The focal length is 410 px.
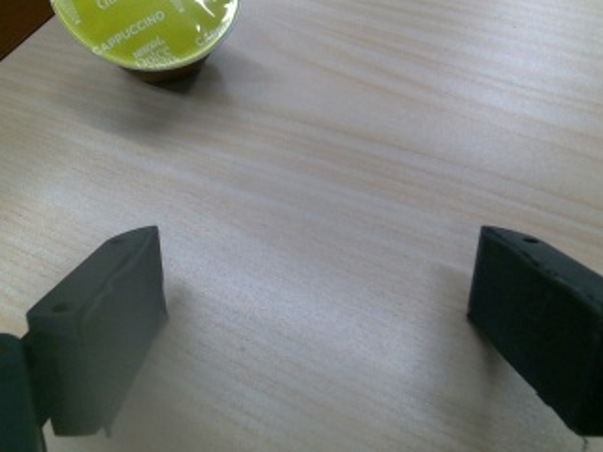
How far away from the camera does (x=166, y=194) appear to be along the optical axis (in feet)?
0.402

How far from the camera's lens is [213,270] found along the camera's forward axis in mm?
112

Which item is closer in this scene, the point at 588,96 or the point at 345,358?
the point at 345,358

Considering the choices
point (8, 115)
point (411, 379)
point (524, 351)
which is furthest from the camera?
point (8, 115)

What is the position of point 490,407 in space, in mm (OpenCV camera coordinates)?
(44, 43, 98)

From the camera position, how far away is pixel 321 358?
10.2 cm

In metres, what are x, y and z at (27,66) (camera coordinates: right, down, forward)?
(-0.102, -0.059, 0.146)

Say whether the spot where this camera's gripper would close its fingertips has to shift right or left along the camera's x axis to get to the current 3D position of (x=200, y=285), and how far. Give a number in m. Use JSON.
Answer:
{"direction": "left", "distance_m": 0.031}

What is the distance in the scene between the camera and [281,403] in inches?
3.80

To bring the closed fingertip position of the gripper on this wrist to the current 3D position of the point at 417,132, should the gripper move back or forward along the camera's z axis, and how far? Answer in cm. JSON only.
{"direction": "forward", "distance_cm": 2.4}

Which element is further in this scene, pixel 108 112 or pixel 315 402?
pixel 108 112

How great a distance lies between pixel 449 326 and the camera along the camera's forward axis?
10.7 centimetres

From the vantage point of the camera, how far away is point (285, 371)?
3.94 inches

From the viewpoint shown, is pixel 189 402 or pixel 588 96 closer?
pixel 189 402

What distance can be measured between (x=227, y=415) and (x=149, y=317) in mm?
31

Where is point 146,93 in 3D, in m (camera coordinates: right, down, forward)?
(-0.055, -0.047, 0.141)

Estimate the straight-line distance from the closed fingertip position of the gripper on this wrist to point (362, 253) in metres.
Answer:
0.014

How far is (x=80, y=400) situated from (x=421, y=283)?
3.33 inches

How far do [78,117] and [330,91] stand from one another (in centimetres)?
8.7

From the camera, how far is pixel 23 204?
11.9 centimetres

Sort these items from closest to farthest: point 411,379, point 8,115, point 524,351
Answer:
point 524,351
point 411,379
point 8,115

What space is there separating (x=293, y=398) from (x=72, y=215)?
0.269 feet

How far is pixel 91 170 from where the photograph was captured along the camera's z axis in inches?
4.95

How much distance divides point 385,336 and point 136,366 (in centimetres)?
6.0

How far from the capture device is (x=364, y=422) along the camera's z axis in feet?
0.313

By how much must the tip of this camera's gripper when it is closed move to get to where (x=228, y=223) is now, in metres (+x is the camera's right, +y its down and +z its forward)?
(-0.025, -0.007, 0.006)

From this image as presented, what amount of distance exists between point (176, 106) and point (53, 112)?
0.139 ft
